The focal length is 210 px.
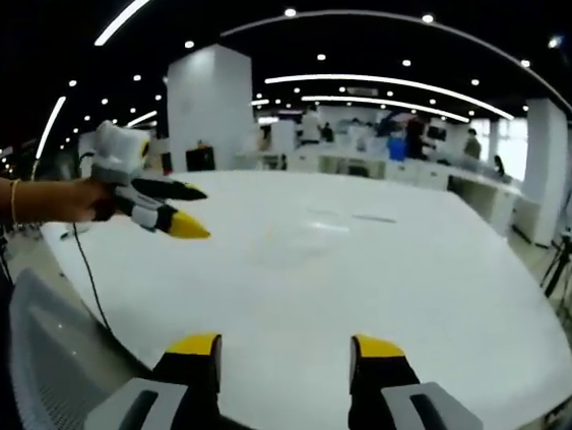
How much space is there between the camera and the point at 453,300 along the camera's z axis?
26.7 cm

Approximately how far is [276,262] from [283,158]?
2.381 m

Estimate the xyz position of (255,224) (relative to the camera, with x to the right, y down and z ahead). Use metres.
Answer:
(-0.081, 0.024, 0.571)

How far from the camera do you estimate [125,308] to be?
0.864ft

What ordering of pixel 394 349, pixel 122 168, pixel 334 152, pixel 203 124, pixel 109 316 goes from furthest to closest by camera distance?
1. pixel 203 124
2. pixel 334 152
3. pixel 109 316
4. pixel 122 168
5. pixel 394 349

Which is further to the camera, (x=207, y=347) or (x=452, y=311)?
(x=452, y=311)

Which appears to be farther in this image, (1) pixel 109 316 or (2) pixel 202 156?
(2) pixel 202 156

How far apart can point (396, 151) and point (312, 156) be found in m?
1.001

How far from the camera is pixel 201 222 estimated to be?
0.595 meters

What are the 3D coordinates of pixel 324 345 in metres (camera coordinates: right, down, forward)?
(0.049, 0.159, 0.228)

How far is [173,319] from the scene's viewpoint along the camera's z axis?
0.258 metres

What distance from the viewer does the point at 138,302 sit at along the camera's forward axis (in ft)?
0.925

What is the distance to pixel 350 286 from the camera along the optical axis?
332 mm

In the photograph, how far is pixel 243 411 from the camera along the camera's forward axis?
0.475 feet

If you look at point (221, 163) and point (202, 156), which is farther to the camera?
point (221, 163)

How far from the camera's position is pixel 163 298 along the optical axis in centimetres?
29.8

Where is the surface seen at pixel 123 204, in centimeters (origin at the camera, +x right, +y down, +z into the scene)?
(-18.6, -1.6, 19.6)

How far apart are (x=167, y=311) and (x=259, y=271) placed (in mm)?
178

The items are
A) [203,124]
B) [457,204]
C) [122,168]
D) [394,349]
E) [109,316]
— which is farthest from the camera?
[203,124]

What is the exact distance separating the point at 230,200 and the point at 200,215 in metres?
0.154

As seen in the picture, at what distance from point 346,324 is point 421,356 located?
0.380 feet

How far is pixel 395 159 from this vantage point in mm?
2230

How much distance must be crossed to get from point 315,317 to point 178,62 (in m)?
3.702
